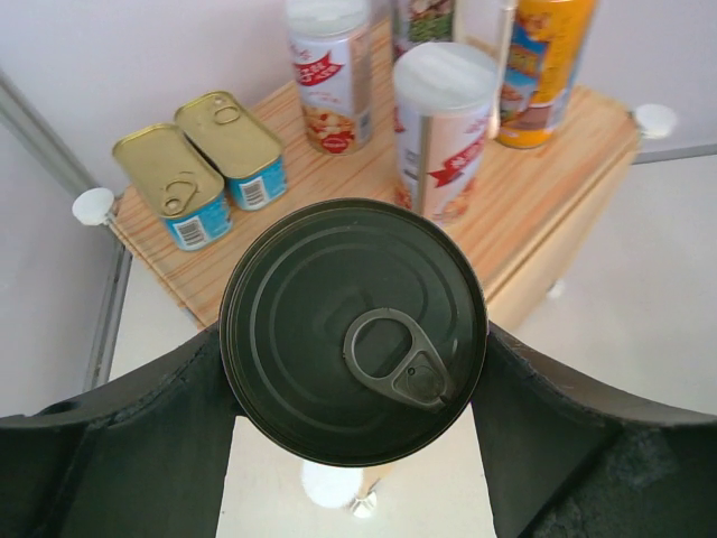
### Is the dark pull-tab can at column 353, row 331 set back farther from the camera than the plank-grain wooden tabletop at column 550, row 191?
no

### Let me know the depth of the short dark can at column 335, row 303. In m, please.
Somewhere near 0.121 m.

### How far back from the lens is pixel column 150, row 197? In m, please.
About 0.319 m.

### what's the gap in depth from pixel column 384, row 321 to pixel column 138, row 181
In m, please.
The gap is 0.206 m.

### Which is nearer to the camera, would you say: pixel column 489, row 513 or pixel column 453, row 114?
It looks like pixel column 453, row 114 is nearer.

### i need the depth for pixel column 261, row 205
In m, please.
0.369 m, roughly.

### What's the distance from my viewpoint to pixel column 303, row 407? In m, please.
0.115 m.

